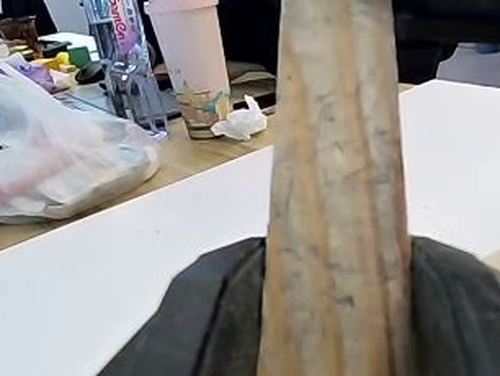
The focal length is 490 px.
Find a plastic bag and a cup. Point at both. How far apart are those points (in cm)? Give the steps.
Plastic bag: pixel (64, 161), depth ≈ 48.1 cm
Cup: pixel (183, 8), depth ≈ 61.5 cm
Difference across the image ≈ 21.5 cm
Depth difference = 61.5 - 48.1 = 13.4 cm
Total distance = √(difference across the image² + depth difference²) = √(21.5² + 13.4²) = 25.3 cm
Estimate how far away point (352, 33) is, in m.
0.106
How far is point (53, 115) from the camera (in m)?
0.487
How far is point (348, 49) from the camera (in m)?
0.105
